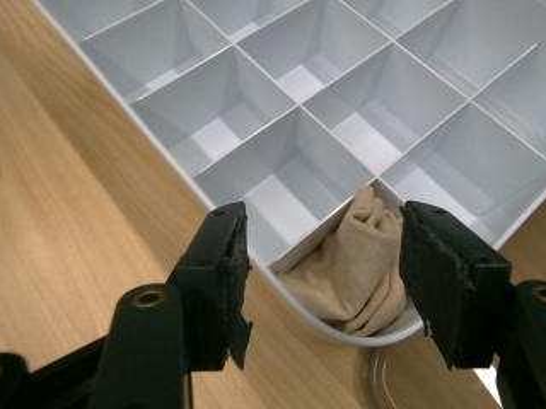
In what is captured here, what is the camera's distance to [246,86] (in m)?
0.252

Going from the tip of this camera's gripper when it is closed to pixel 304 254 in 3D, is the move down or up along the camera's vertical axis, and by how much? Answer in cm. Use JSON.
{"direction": "down", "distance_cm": 2.1}

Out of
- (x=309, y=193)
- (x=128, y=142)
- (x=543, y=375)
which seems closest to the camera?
(x=543, y=375)

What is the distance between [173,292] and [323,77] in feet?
0.838

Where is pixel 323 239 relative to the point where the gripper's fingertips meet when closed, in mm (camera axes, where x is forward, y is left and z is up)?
(92, -13, -13)

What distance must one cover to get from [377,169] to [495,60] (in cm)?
12.1

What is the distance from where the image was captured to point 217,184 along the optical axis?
0.216 metres

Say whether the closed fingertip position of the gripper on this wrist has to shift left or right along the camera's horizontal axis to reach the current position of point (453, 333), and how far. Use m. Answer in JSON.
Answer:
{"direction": "right", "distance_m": 0.020}

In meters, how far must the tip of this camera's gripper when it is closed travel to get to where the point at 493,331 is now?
0.055

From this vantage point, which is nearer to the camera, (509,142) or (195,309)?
(195,309)

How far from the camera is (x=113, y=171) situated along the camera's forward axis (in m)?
0.263

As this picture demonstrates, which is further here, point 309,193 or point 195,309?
point 309,193

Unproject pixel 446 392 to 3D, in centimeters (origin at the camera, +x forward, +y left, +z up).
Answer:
(20.0, -9.6, -10.5)

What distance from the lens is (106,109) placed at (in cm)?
28.4

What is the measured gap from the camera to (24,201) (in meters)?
0.256

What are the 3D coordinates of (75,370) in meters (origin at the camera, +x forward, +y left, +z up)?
(0.063, 0.033, -0.028)

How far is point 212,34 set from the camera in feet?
0.810

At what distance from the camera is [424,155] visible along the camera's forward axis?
23.9cm

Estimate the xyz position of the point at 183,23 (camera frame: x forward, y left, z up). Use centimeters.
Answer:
(26.8, 6.4, 13.0)

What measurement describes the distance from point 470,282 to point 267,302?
0.556 ft

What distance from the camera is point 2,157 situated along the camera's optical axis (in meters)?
0.270

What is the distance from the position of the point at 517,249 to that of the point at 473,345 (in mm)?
202

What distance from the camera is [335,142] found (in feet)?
0.668

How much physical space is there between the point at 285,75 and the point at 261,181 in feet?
0.311

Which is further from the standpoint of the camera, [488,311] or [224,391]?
[224,391]

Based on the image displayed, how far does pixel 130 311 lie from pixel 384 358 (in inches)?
7.19

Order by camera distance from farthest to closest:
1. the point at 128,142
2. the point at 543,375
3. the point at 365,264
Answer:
1. the point at 128,142
2. the point at 365,264
3. the point at 543,375
